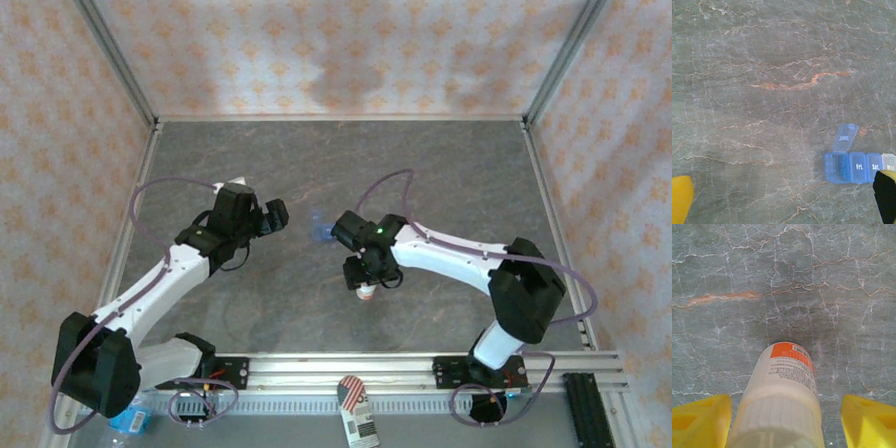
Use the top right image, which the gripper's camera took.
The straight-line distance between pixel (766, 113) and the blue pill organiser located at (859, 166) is 14.3 cm.
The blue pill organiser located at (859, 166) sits 24.6 cm from the camera.
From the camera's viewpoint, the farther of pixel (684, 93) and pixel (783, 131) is pixel (783, 131).
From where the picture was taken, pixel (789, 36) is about 28.8 cm away.
